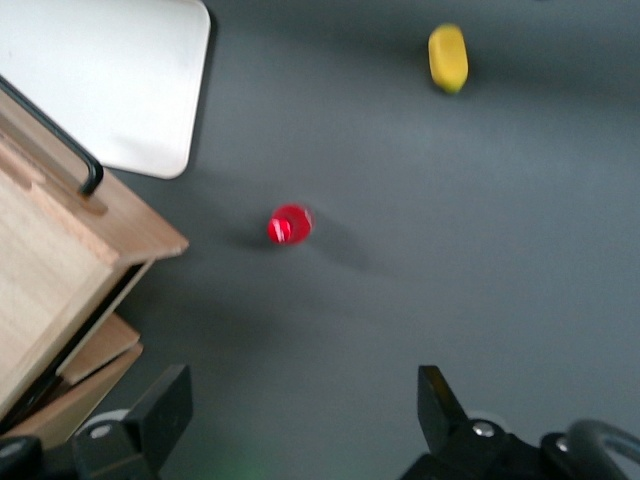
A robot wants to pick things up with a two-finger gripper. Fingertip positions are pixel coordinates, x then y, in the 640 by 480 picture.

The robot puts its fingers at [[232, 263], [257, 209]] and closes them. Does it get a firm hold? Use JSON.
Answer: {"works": false, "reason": "misses"}

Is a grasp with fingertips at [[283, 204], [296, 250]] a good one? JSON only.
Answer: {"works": true}

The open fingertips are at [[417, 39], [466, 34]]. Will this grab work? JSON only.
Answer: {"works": true}

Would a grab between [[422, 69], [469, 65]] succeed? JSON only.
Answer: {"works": true}

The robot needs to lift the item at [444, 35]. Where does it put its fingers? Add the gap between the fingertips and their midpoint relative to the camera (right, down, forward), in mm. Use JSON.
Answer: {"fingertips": [[420, 70], [470, 61]], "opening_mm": 74, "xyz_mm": [177, -255, 560]}

